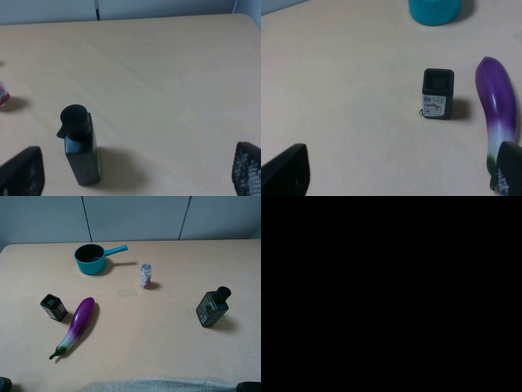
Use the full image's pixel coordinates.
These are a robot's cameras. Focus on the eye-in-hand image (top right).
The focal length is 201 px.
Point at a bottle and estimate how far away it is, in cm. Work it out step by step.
Pixel: (438, 94)
Opposite edges: (422, 92), (453, 95)
Size in pixels = sqrt((453 - 422)^2 + (95 - 92)^2) = 31 px
Real size ≈ 4.3 cm
Distance from the camera = focal length * real size / size in pixels = 201 * 4.3 / 31 = 27.9 cm
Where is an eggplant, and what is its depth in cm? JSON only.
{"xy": [497, 106], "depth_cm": 29.4}
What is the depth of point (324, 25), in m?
0.508
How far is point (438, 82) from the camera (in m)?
0.291
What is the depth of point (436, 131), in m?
0.328
